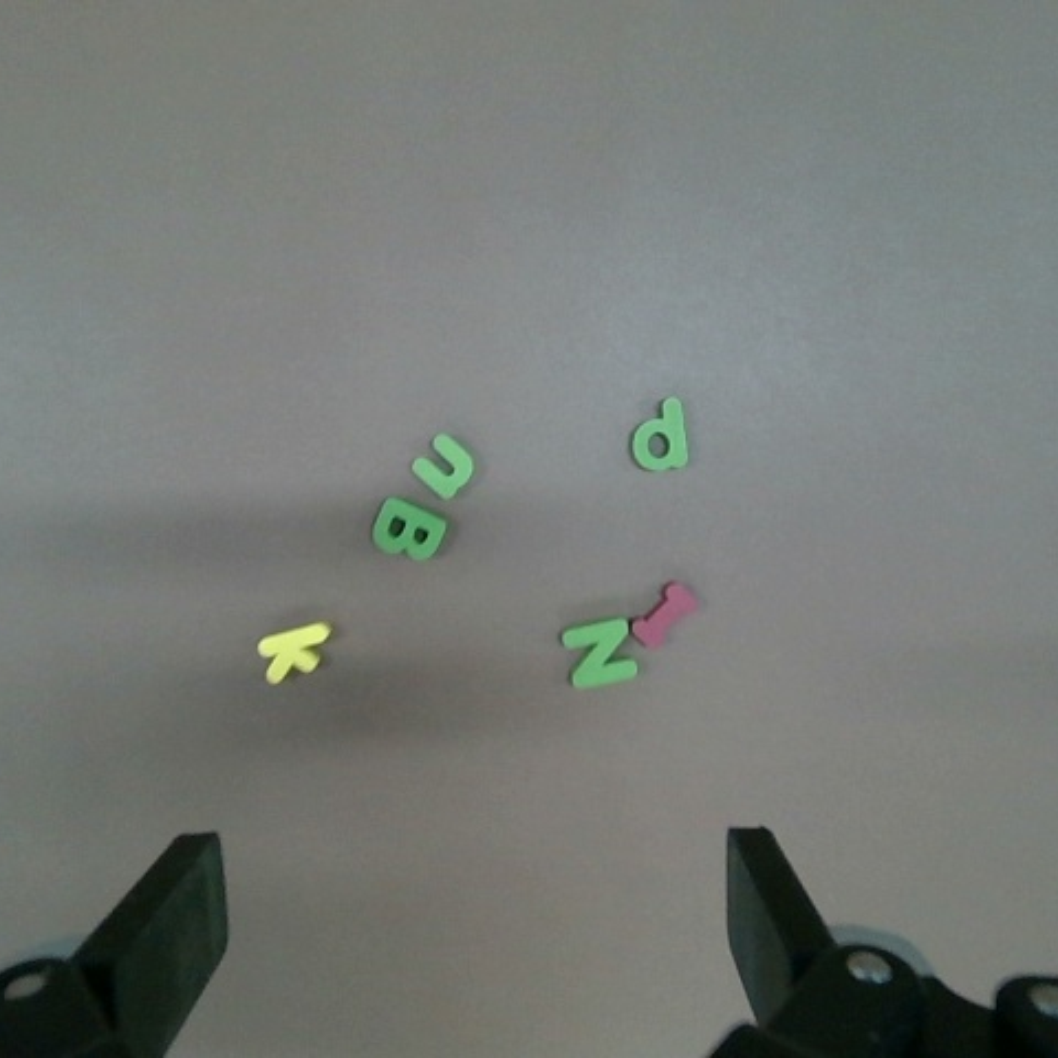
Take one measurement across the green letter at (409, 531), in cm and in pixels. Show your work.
Actual size ~ 3.1 cm
Edges: (378, 519), (440, 544)
Size in the image = sqrt((440 - 378)**2 + (544 - 519)**2) = 67 px
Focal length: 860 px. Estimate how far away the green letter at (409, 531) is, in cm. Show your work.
Depth = focal length * actual size / size in the image = 860 * 3.1 / 67 = 39.8 cm
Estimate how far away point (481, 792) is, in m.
0.42
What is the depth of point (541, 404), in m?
0.40
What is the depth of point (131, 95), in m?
0.38
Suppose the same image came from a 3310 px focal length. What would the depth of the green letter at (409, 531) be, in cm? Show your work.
Depth = focal length * actual size / size in the image = 3310 * 3.1 / 67 = 153.1 cm
